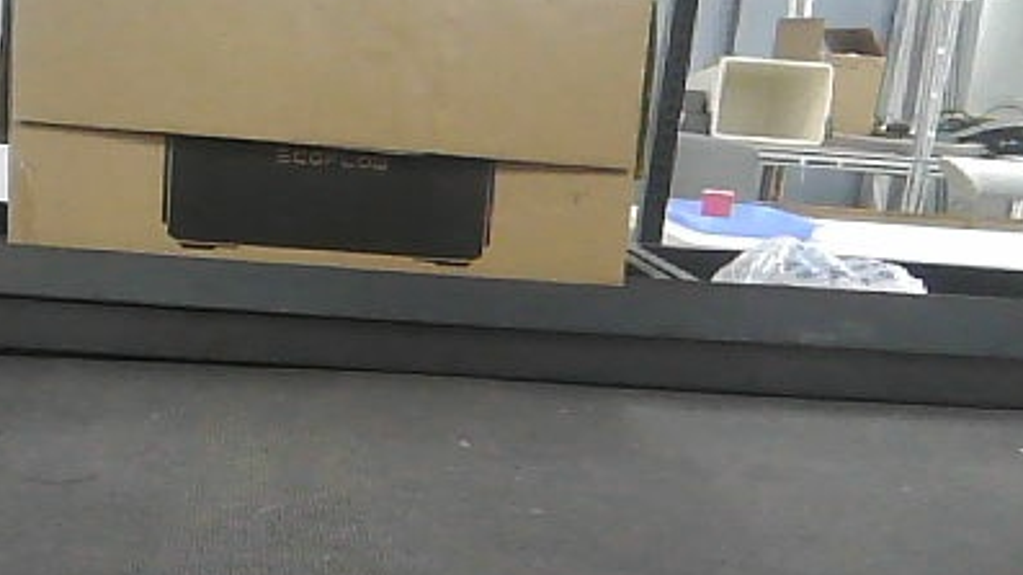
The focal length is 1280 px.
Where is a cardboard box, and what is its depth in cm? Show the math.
Position in the image: (251, 109)
Edges: (11, 89), (640, 136)
Span in the image = √((640 - 11)² + (136 - 89)²) = 631 px
Actual span ≈ 45.4 cm
Distance = focal length · actual span / span in the image = 1280 · 45.4 / 631 = 92.1 cm
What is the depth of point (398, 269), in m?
0.922
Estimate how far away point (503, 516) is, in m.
0.677
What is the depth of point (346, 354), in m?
0.941
